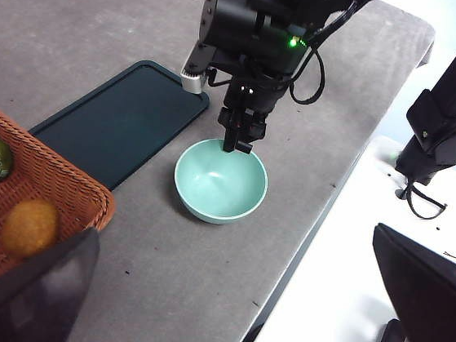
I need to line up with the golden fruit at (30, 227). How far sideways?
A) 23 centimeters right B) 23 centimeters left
B)
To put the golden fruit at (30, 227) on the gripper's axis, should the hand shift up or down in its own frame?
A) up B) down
B)
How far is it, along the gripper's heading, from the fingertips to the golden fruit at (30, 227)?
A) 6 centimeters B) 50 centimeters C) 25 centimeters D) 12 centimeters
C)
